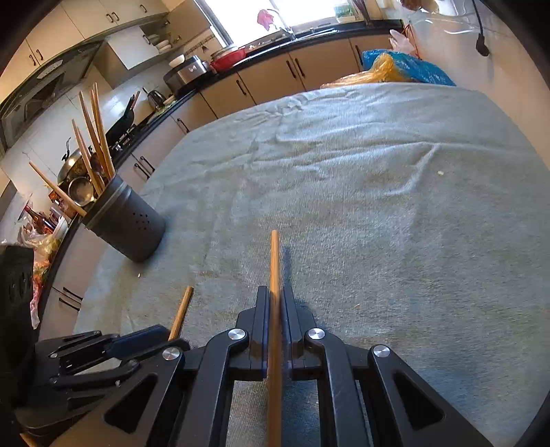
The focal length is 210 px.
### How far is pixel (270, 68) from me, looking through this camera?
38.6 in

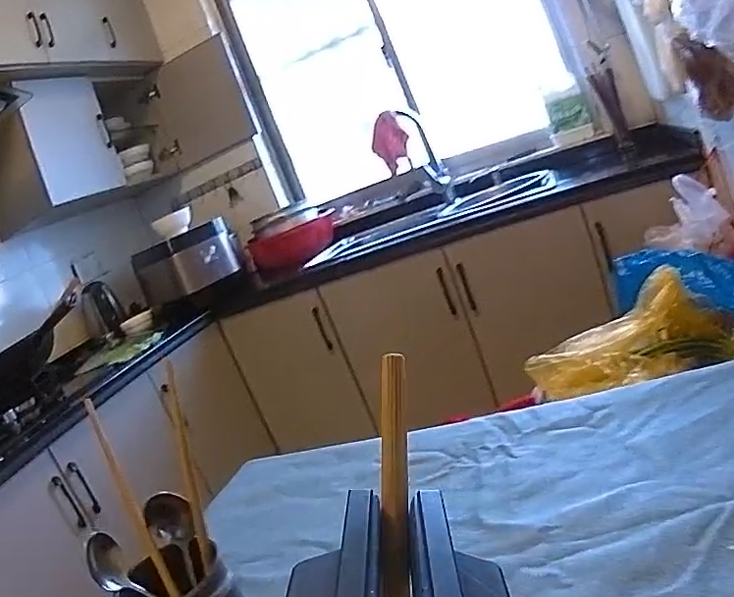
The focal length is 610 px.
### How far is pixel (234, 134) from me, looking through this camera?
84.4 in

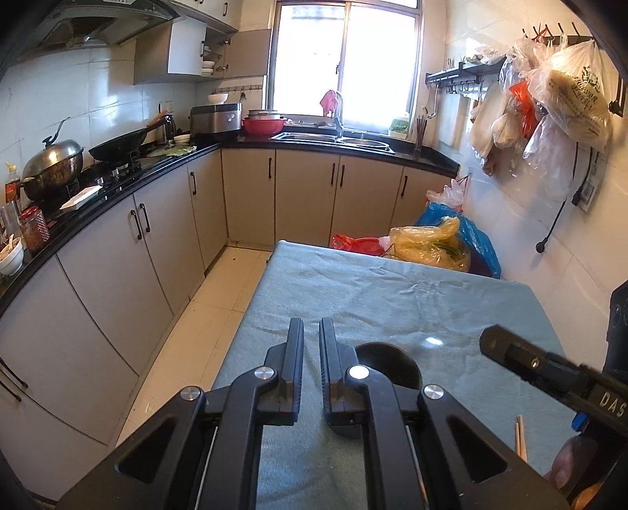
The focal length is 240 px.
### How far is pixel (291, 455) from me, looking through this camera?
7.7 in

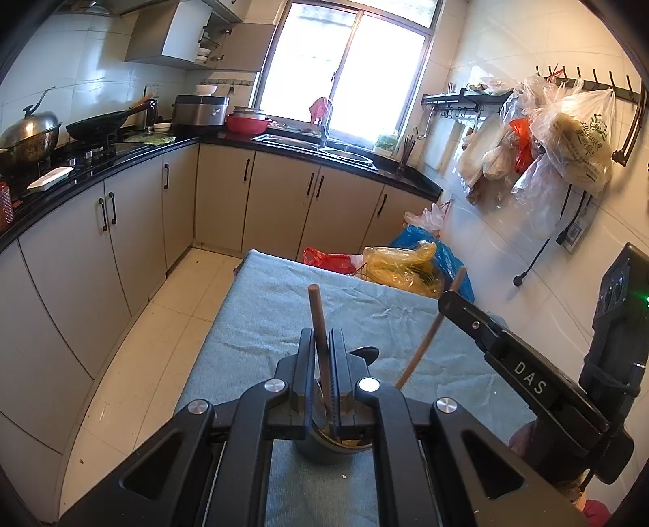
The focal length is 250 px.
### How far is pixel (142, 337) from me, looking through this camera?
36.0 in

